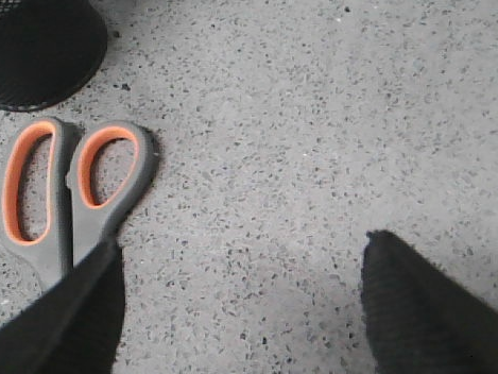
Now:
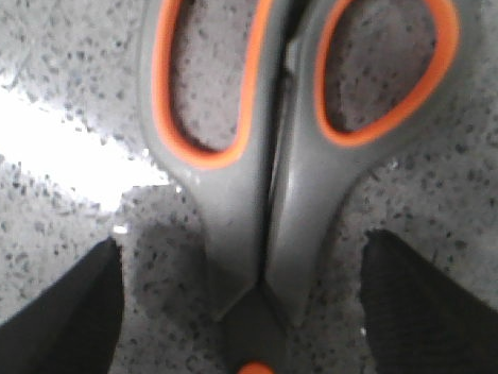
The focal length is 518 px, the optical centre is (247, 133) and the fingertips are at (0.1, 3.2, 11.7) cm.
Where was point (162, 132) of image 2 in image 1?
[11, 236]
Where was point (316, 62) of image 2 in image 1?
[78, 177]
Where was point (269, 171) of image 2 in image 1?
[70, 238]
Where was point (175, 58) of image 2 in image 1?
[21, 207]
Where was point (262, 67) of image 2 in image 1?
[52, 189]
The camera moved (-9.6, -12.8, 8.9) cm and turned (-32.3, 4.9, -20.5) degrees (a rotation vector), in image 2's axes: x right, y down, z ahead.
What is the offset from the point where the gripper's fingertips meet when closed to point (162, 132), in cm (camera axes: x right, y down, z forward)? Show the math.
Same point in image 1: (11, 236)
Lens distortion: small
Without the rotation = (11, 236) rotated by (32.3, -4.9, 20.5) degrees = (-40, -179)
Shift in y = -179 - 132 = -311 px
Pixels from centre = -179 - 133 = -312 px
Depth = (focal length * move down - pixels from centre * move ahead) / shift = (518 * (-12.8) - (-312) * 8.9) / (-311) = (-6630.4 - (-2776.8)) / (-311) = -3853.6 / (-311) = 12.4 cm
Right of the camera = (x - centre x) * depth / focal length = (162 - 247) * 12.4 / 518 = -2.0 cm
Down from the camera = (y - centre y) * depth / focal length = (132 - 133) * 12.4 / 518 = 0.0 cm
From the fingertips = (right, down, depth) - fingertips = (-2.0, 0.0, 12.4) - (0.1, 3.2, 11.7) = (-2.1, -3.2, 0.7) cm
If I closed now, would that point be between the fingertips? no
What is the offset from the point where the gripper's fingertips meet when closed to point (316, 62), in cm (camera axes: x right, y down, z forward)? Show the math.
Same point in image 1: (78, 177)
Lens distortion: small
Without the rotation = (78, 177) rotated by (32.3, -4.9, 20.5) degrees = (49, -224)
Shift in y = -224 - 62 = -286 px
Pixels from centre = -224 - 133 = -357 px
Depth = (focal length * move down - pixels from centre * move ahead) / shift = (518 * (-12.8) - (-357) * 8.9) / (-286) = (-6630.4 - (-3177.3)) / (-286) = -3453.1 / (-286) = 12.1 cm
Right of the camera = (x - centre x) * depth / focal length = (316 - 247) * 12.1 / 518 = 1.6 cm
Down from the camera = (y - centre y) * depth / focal length = (62 - 133) * 12.1 / 518 = -1.7 cm
From the fingertips = (right, down, depth) - fingertips = (1.6, -1.7, 12.1) - (0.1, 3.2, 11.7) = (1.5, -4.9, 0.4) cm
If I closed now, would that point be between the fingertips? no
